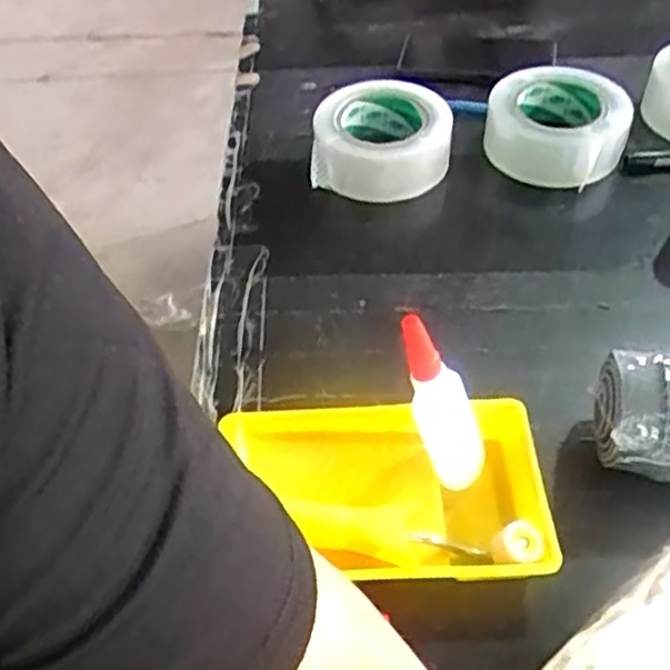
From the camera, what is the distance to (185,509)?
0.214 metres

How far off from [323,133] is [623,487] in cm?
40.7

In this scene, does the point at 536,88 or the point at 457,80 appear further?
the point at 457,80

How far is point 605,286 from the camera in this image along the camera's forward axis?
0.617m

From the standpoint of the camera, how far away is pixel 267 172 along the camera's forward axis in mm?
764

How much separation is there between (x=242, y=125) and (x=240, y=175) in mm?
94

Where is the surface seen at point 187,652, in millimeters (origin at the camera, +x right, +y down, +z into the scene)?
(-41, 88, 210)

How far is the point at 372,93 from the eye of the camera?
74.7 centimetres

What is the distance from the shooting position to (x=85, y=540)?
0.190 meters

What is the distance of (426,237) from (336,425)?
238 millimetres

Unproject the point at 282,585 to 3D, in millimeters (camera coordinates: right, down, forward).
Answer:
(-17, 79, 240)

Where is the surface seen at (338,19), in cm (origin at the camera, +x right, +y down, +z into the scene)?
(0.4, -41.6, 100.4)

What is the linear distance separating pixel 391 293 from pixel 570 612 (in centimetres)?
28.2

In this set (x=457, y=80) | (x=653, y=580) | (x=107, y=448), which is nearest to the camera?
(x=107, y=448)

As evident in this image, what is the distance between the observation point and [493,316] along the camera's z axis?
1.995 feet

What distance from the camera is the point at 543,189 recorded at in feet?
2.310

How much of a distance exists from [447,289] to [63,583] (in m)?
0.472

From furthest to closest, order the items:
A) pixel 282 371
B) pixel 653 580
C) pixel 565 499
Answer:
1. pixel 282 371
2. pixel 565 499
3. pixel 653 580

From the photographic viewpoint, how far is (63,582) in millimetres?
189

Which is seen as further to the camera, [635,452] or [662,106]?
[662,106]

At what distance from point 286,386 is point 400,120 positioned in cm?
32.8

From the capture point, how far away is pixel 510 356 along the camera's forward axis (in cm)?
57.9
